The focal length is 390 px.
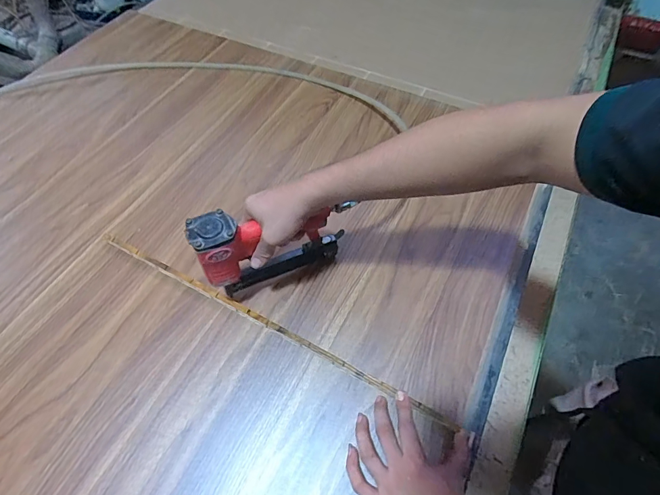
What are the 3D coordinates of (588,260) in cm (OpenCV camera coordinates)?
(106.8, 5.2, 159.7)

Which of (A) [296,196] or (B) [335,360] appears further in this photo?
(B) [335,360]

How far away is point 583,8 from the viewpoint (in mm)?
1121

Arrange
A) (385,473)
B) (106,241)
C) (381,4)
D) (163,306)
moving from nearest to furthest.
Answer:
(385,473)
(163,306)
(106,241)
(381,4)

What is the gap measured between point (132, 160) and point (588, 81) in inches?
49.98

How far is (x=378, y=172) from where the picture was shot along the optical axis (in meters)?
0.438

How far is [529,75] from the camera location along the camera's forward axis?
52.38 inches

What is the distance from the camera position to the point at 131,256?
67.9 cm

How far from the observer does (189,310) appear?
0.629 m

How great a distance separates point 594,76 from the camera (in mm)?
1173

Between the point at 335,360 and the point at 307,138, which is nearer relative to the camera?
the point at 335,360

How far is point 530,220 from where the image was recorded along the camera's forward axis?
2.330ft

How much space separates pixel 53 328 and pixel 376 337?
20.18 inches

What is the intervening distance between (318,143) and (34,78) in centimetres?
75.1

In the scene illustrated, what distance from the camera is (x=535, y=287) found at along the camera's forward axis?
2.585 ft

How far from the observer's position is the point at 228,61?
1.025 meters

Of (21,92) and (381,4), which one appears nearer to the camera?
(21,92)

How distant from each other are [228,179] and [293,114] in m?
0.238

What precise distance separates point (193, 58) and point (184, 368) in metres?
0.831

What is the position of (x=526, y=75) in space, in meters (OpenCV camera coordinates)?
(0.676, -0.593, 1.331)

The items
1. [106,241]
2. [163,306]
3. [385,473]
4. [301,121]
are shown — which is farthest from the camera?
[301,121]

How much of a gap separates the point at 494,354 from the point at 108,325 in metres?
0.610

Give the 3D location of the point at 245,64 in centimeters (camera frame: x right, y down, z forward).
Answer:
(-21.7, -46.7, 98.8)
